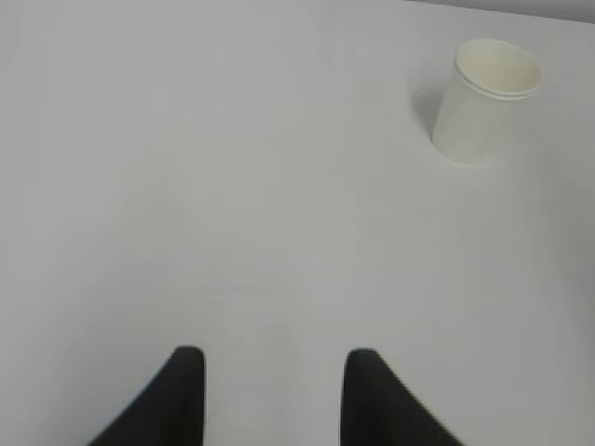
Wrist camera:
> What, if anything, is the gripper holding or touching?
The gripper does not appear to be holding or touching anything.
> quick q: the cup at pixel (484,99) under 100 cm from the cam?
yes
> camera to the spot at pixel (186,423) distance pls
around 9.5 cm
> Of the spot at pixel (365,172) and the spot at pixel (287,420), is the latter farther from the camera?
no
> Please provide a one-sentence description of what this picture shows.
A pale, cream-coloured cup stands on a plain light-grey surface towards the upper right, while two dark gripper fingers extend into view from the bottom edge.
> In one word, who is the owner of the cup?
Unknown
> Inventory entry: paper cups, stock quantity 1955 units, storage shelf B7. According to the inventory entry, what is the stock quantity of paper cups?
1955 units
